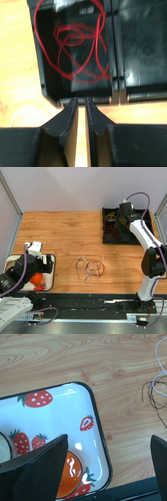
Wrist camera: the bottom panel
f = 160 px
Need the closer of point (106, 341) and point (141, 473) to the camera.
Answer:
point (141, 473)
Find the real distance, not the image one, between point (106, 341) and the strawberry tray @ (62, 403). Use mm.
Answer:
~210 mm
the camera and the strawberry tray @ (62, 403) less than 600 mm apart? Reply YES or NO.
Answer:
YES
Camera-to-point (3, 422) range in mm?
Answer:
~405 mm
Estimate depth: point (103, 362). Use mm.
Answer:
~414 mm
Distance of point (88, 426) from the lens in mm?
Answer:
~382 mm
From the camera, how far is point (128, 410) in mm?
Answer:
~383 mm
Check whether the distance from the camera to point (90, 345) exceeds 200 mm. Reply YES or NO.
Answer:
YES
